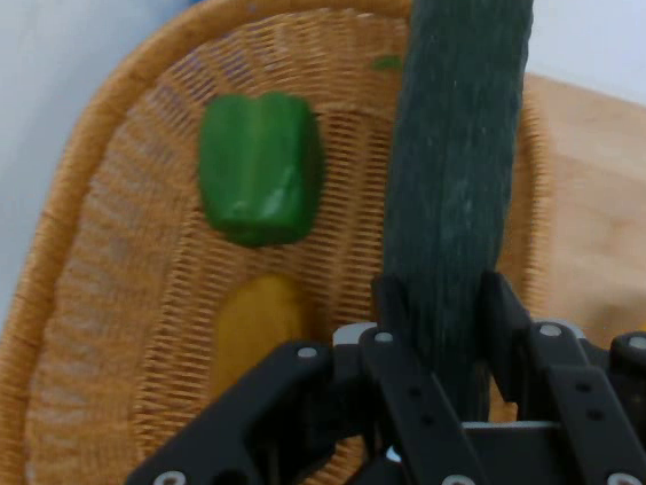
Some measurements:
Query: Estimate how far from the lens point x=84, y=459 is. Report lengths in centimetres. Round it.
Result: 36 centimetres
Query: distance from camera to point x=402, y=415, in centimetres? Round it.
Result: 11 centimetres
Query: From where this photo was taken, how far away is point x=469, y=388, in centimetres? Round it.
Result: 19 centimetres
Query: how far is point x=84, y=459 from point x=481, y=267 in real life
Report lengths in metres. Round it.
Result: 0.26 metres
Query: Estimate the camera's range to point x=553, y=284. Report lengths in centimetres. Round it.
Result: 37 centimetres
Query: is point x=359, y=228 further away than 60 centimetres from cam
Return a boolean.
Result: False
